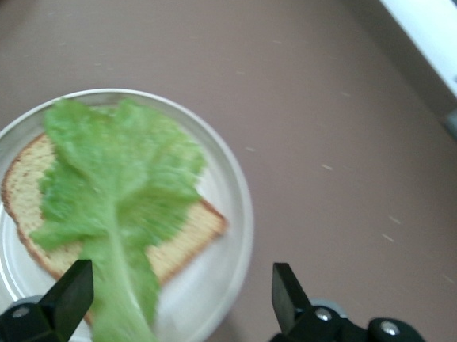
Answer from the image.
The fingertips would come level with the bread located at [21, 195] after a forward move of 4.8 centimeters.
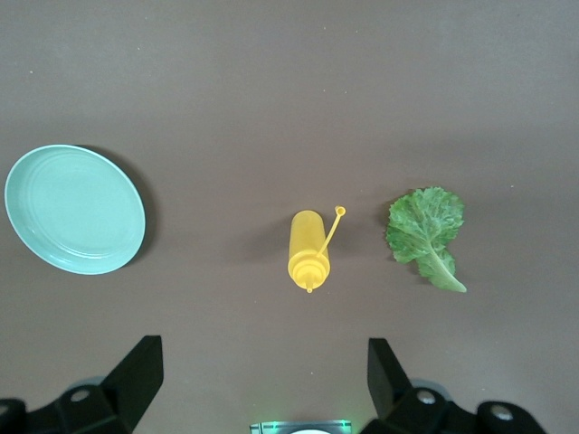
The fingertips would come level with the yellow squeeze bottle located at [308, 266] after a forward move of 21.7 centimeters.
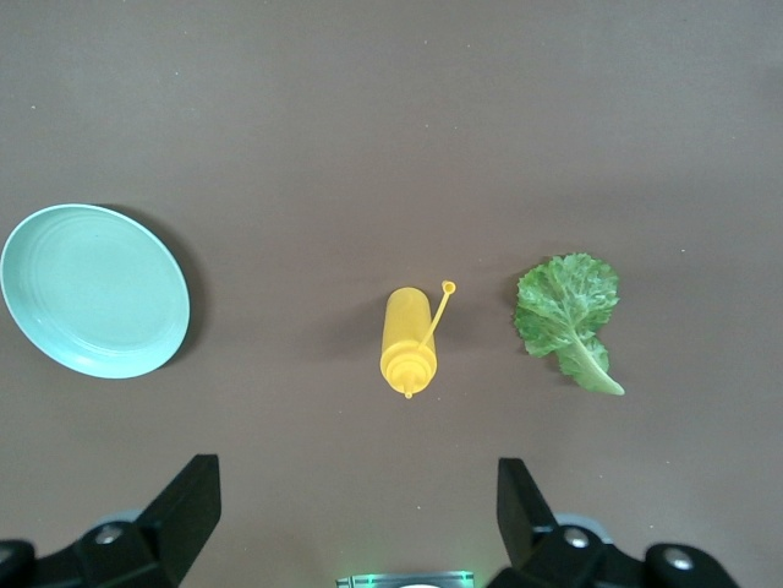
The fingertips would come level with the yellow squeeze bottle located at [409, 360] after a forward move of 21.8 centimeters.
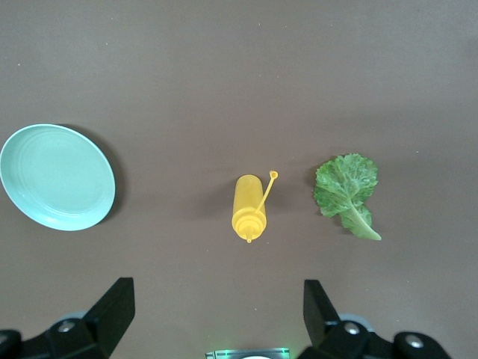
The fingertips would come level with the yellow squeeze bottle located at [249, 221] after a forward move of 21.6 centimeters.
